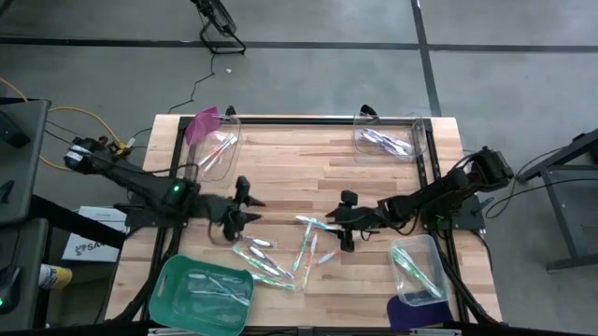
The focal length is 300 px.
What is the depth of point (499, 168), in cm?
66.9
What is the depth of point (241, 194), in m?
0.77
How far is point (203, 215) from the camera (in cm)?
66.6
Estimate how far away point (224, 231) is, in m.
0.82
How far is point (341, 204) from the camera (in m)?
0.94
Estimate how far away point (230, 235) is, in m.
0.81
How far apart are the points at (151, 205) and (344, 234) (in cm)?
58.1
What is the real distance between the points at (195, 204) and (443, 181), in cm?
58.8
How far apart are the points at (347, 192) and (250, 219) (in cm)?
30.8
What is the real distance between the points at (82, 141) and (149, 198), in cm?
23.1
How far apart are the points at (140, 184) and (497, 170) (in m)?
0.82
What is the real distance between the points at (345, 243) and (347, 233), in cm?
4.0
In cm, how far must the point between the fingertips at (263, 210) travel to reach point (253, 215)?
3.0
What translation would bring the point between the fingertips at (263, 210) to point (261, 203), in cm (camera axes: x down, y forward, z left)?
-2.2, -2.4, 0.2
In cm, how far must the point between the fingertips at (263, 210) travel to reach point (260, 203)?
3.4
